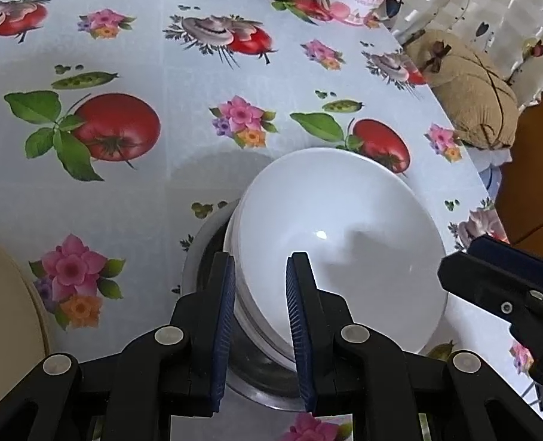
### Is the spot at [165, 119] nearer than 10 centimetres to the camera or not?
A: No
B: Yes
A

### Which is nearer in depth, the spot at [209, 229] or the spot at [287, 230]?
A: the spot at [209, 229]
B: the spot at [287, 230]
B

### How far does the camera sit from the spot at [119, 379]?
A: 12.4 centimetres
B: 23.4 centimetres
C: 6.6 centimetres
C

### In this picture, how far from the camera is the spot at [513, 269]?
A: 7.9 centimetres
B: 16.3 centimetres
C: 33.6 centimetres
B

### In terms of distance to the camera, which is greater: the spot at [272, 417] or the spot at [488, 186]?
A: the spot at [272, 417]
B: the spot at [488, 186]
B

